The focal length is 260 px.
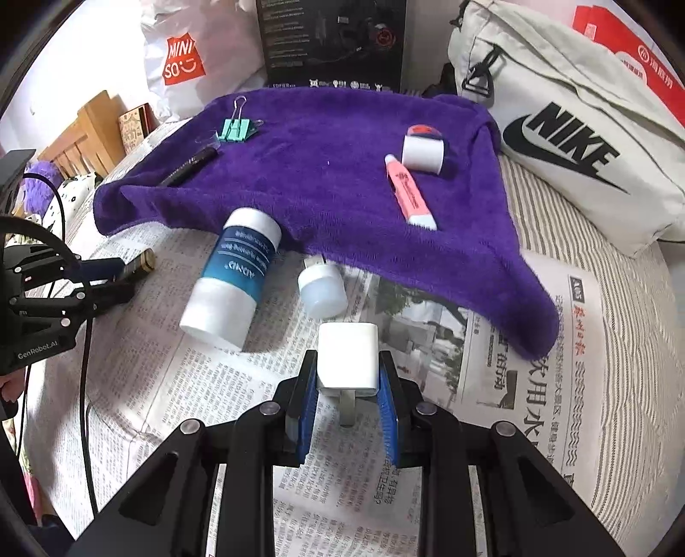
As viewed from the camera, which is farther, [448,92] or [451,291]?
[448,92]

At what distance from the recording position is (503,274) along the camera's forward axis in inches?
4.45

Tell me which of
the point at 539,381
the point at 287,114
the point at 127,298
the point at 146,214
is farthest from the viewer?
the point at 287,114

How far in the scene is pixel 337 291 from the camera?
128 mm

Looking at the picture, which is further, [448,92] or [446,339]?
[448,92]

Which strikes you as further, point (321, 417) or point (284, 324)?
point (284, 324)

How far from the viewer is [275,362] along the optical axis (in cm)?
12.9

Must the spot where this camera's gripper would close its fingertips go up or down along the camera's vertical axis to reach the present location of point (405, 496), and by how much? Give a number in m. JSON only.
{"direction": "down", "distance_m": 0.056}

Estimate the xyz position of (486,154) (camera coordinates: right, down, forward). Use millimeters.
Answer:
(111, -110, 169)

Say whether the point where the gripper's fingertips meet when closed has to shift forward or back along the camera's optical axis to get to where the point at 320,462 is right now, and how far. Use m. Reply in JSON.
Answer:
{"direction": "back", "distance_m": 0.027}

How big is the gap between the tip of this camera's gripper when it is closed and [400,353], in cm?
2.6

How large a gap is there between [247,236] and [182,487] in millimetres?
116

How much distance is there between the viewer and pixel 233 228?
0.422ft

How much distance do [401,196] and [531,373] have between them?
137mm

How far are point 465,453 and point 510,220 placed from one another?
129mm

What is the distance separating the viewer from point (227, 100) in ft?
0.826

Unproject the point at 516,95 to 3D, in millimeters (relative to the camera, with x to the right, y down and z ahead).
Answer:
(157, -183, 157)

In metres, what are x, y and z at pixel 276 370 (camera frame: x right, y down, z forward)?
(-0.037, 0.041, 0.126)

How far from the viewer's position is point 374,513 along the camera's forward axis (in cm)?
8.5

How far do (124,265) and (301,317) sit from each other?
0.162 m

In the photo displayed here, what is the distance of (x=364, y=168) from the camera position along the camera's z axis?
0.646 ft

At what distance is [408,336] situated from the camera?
13.4 cm

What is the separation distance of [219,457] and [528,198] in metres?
0.281

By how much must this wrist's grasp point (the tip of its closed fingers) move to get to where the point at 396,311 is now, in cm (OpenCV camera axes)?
(2.5, -2.5, 1.2)

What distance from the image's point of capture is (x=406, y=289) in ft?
0.484

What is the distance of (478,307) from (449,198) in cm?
9.0

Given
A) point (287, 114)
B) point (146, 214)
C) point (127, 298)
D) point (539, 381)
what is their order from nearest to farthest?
point (539, 381) < point (127, 298) < point (146, 214) < point (287, 114)
